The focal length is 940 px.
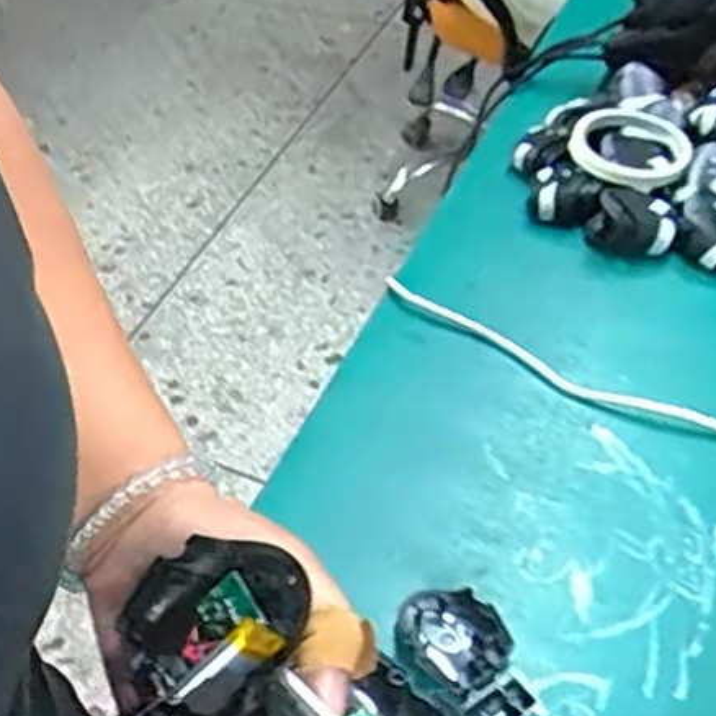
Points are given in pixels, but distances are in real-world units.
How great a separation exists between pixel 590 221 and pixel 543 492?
10.41 inches

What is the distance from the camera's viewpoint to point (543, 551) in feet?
1.879

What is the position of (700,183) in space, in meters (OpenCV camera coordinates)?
(0.263, -0.133, 0.783)

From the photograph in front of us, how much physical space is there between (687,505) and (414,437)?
0.558 feet

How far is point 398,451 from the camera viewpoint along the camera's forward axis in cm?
62.1

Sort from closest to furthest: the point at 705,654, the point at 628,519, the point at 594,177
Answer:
the point at 705,654, the point at 628,519, the point at 594,177

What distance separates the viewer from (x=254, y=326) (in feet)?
5.781

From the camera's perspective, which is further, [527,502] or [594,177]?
[594,177]

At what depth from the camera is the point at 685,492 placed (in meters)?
0.610

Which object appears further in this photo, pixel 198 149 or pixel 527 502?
pixel 198 149

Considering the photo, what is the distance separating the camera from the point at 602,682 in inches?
20.25

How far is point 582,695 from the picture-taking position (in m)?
0.509

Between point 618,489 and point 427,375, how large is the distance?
0.148 meters

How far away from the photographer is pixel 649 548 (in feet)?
1.894

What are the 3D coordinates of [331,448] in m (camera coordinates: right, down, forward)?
(-0.018, 0.060, 0.623)

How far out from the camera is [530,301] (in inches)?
28.51

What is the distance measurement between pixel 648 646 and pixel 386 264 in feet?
4.699

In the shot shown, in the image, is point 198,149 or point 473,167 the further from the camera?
point 198,149

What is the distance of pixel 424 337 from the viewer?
0.699 metres

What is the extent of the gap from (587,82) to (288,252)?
1059mm

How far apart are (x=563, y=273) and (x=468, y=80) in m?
1.031

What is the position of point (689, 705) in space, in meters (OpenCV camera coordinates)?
(0.173, 0.184, 0.510)

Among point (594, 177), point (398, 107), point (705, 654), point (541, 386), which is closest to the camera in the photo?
point (705, 654)
